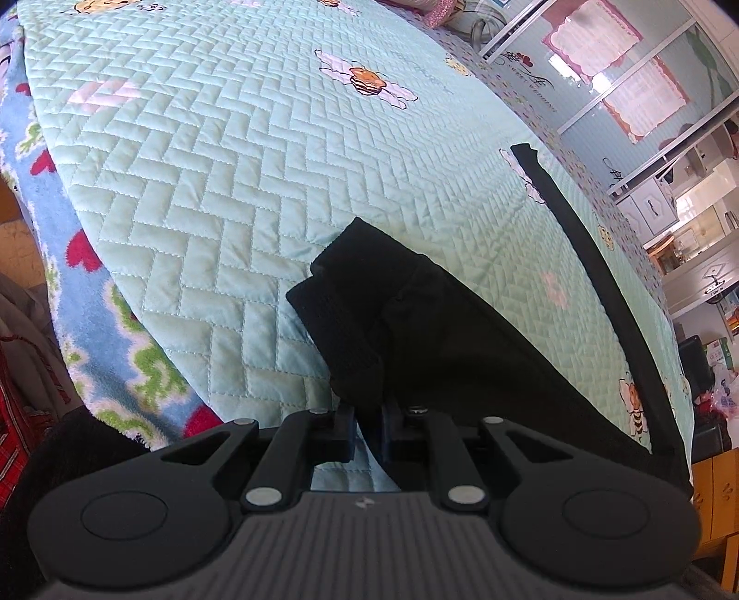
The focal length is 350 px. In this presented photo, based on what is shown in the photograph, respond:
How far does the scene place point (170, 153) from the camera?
169 millimetres

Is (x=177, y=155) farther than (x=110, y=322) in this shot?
Yes

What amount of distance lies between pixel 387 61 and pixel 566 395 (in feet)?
1.713

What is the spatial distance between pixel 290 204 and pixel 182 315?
98mm

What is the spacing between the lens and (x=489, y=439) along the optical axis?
86 mm

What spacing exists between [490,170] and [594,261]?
0.891 feet

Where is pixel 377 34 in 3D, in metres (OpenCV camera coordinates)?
(0.026, -0.545, 0.510)

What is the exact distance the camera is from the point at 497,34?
1626 mm

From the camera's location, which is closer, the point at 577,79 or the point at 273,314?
the point at 273,314

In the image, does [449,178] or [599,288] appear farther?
[599,288]

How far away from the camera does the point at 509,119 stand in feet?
2.228

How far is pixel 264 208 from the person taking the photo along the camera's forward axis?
0.189 meters

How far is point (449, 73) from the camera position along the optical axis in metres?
0.602

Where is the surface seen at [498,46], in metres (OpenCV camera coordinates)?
(0.911, -1.814, 1.679)

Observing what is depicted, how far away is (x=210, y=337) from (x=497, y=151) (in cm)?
51.1

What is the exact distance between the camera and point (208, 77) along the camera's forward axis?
0.705ft

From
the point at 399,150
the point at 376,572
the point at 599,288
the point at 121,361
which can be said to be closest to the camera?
the point at 376,572

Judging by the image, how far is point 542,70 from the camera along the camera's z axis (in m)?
1.638

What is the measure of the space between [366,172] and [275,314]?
15.1 cm

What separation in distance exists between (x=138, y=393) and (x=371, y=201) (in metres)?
0.195

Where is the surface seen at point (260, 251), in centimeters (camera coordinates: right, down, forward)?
(-5.4, -3.3, 17.5)

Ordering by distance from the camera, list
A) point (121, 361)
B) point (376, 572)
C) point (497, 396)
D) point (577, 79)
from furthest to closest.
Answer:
1. point (577, 79)
2. point (497, 396)
3. point (121, 361)
4. point (376, 572)

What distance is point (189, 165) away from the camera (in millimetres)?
173
